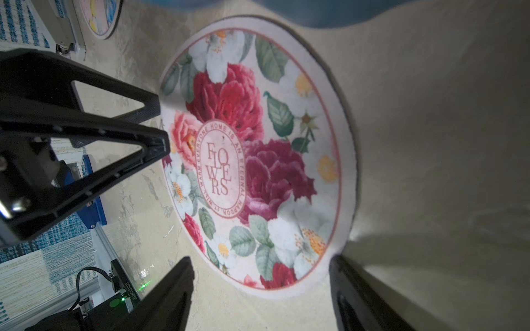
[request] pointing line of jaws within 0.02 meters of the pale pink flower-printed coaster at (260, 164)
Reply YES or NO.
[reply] NO.
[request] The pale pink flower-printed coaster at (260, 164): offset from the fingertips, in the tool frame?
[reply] Left 0.002 meters; up 0.035 meters; forward 0.043 meters.
